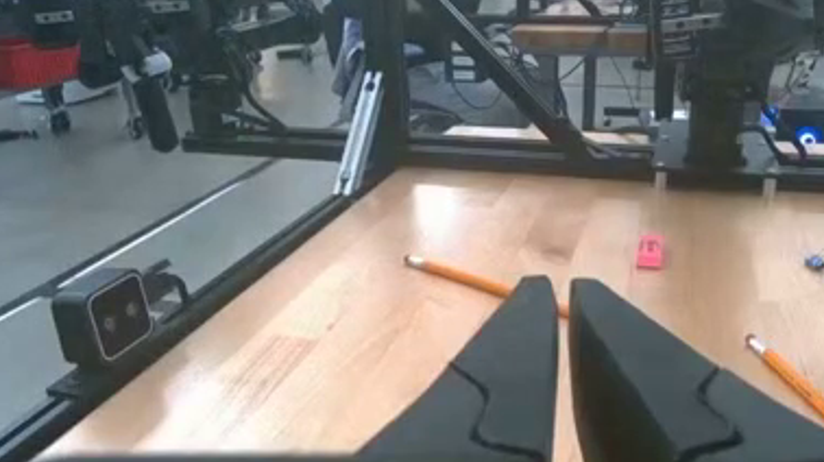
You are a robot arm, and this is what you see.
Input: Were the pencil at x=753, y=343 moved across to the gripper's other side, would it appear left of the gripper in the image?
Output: Yes
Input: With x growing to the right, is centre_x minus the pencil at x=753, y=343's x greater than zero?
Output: No
